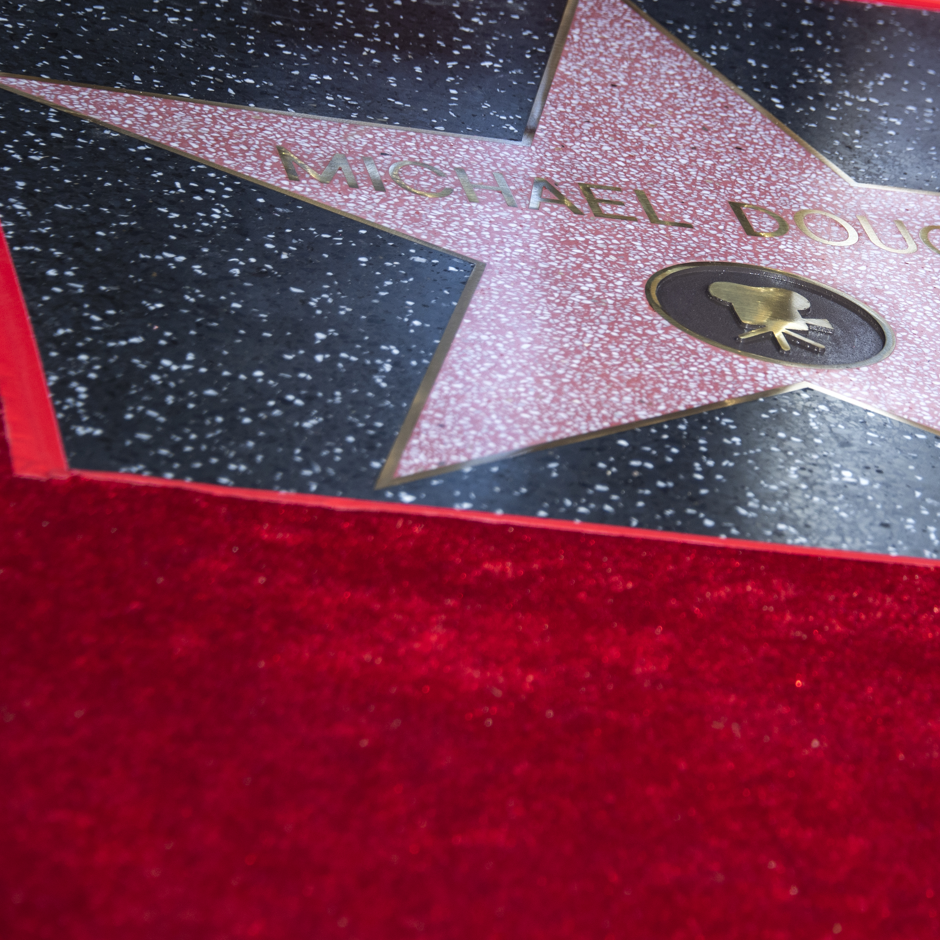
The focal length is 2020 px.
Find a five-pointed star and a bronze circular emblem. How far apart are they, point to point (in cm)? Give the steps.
Five-pointed star: pixel (668, 209), depth ≈ 114.9 cm
Bronze circular emblem: pixel (770, 314), depth ≈ 108.8 cm
Difference across the image ≈ 8.4 cm
Depth difference = 114.9 − 108.8 = 6.1 cm
Total distance = √(difference across the image² + depth difference²) = √(8.4² + 6.1²) = 10.4 cm
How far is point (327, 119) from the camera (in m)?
1.158
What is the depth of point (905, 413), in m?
1.049
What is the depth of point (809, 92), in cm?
128.8
